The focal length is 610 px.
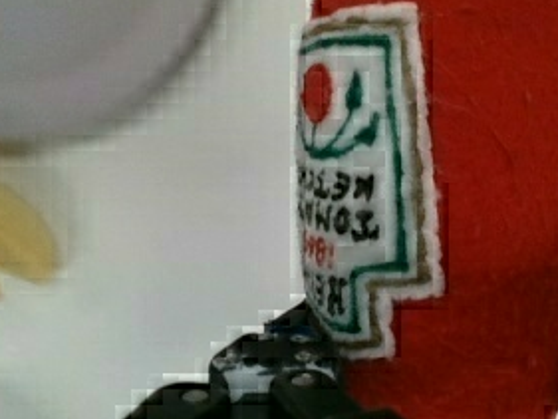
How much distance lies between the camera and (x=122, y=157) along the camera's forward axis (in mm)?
327

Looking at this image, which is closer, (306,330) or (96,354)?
(306,330)

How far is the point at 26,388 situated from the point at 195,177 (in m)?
0.135

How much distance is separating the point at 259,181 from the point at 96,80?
101mm

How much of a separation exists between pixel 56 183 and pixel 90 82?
5.6 cm

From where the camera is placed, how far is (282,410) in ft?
0.334

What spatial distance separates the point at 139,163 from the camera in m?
0.326

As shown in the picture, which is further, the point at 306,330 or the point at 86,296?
the point at 86,296

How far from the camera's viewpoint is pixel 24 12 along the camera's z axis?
0.331 metres

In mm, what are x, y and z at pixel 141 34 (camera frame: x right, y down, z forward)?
(-72, -92, 328)

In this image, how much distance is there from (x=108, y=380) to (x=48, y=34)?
18.2cm

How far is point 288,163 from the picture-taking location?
1.068 ft

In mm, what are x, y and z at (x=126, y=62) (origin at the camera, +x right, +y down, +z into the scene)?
(-81, -78, 329)

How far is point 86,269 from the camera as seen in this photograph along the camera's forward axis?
0.319 meters

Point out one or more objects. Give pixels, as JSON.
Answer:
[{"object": "ketchup", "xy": [491, 175]}]

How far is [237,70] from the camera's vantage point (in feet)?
1.078

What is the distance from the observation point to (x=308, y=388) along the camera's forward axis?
0.106 meters
